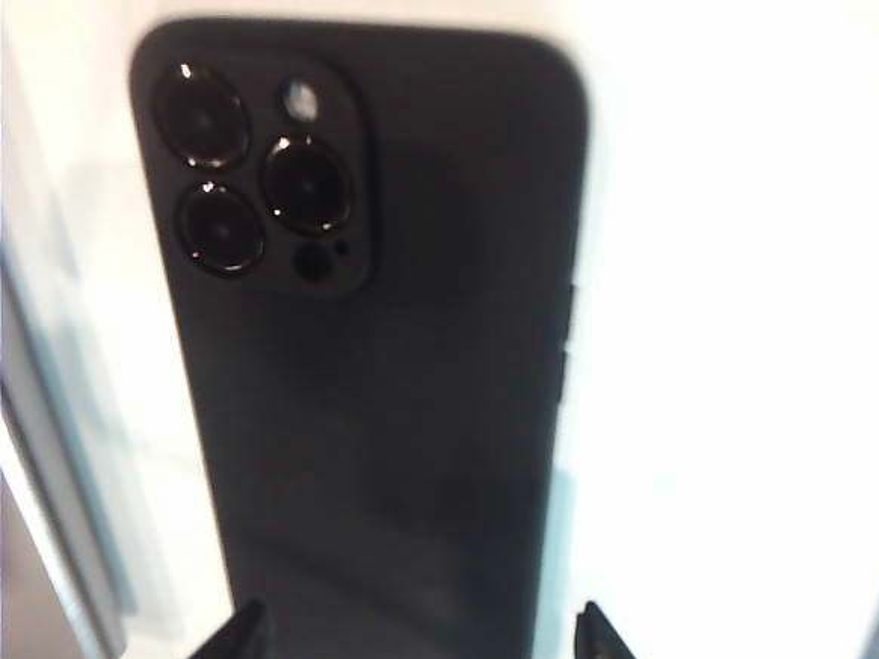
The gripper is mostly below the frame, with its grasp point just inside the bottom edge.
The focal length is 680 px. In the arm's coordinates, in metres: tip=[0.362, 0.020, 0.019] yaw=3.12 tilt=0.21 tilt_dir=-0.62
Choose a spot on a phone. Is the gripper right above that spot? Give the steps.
Phone: pixel (379, 410)
Going straight down, the gripper lands at: (492, 451)
Error right in the picture ≈ -0.022 m
Error up in the picture ≈ 0.009 m
Picture right, in the arm's axes = (cos(yaw), sin(yaw)) = (cos(3.12), sin(3.12)) = (-1.000, 0.022)
Picture up, in the arm's axes = (-sin(yaw), cos(yaw)) = (-0.022, -1.000)
Move = error right * picture right + error up * picture up = -0.022 * (-1.000, 0.022) + 0.009 * (-0.022, -1.000) = (0.022, -0.009) m
Goal = tip + move = (0.362, 0.020) + (0.022, -0.009) = (0.384, 0.011) m
Length of the move = sqrt(0.022^2 + (-0.009)^2) = 0.024 m
Lined up (within 0.02 m)? 0.024 >= 0.02, so no
